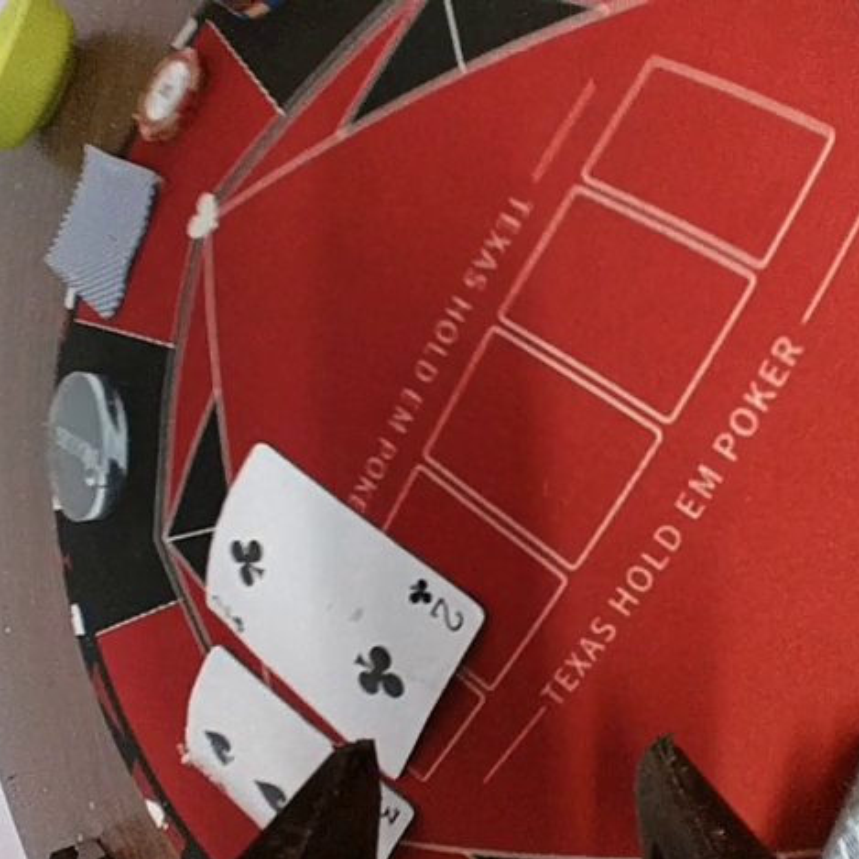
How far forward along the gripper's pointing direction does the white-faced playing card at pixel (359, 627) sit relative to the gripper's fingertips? Around 5.5 centimetres
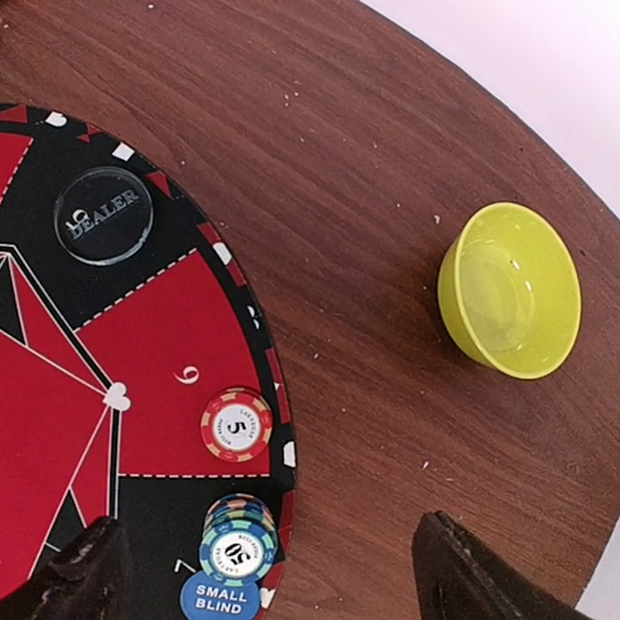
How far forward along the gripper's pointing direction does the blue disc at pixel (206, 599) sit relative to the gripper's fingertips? Around 7.1 centimetres
